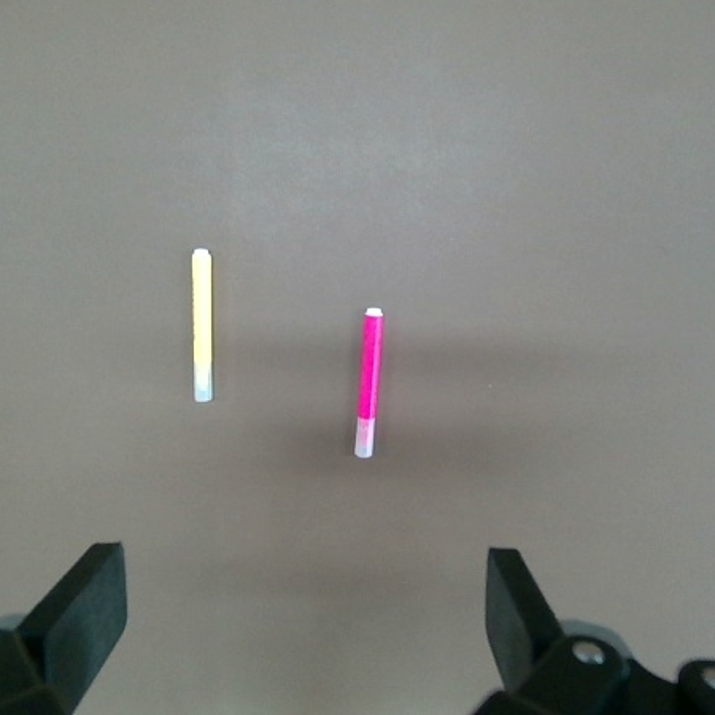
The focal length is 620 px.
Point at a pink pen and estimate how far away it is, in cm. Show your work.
Position in the image: (374, 316)
Opposite edges: (363, 457), (375, 308)
Size in the image = √((375 − 363)² + (457 − 308)²) = 149 px
Actual size ≈ 13.3 cm
Depth = focal length × actual size / size in the image = 620 × 13.3 / 149 = 55.3 cm
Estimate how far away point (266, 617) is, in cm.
58.3
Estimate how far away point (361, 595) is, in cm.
57.8
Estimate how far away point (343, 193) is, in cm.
52.3
